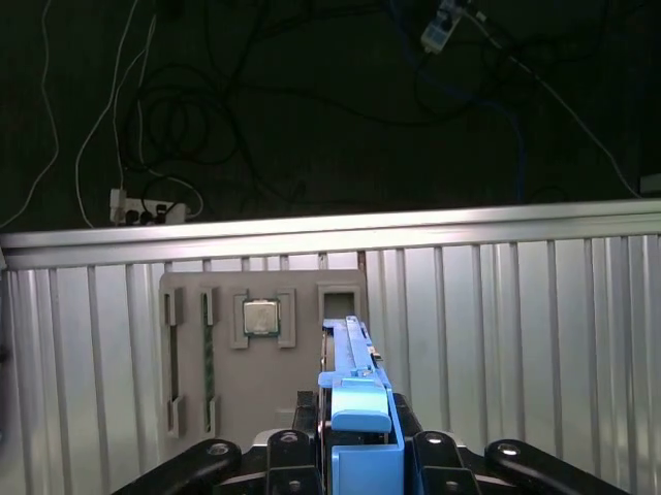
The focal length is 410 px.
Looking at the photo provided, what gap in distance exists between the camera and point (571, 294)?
429 mm

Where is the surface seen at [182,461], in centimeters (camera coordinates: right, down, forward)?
(-3.7, 5.2, 10.0)

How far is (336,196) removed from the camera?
1259 millimetres

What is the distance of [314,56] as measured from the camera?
1.244m

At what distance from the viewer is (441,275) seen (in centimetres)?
42.7

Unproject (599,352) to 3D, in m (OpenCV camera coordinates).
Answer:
(0.287, 0.106, 0.431)

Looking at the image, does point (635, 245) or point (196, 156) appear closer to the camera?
point (635, 245)

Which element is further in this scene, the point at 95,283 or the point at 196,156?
the point at 196,156

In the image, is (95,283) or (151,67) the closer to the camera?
(95,283)

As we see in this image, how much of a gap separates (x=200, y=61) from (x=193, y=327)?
1097 millimetres

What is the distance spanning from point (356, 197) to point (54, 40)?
1.062 metres

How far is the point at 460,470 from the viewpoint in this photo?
0.096 meters

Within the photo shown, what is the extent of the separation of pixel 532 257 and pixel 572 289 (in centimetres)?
5.6

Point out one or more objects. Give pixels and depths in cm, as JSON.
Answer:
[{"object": "ribbed table", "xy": [496, 341], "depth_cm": 42.9}, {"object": "grey tray", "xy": [257, 387], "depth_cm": 41.7}, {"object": "blue-railed disk", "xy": [360, 403], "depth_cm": 12.9}]

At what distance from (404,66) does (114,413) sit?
1.202m

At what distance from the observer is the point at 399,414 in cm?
13.5

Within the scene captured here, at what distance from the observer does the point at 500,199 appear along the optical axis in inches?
50.11

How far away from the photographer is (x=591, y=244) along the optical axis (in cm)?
42.9
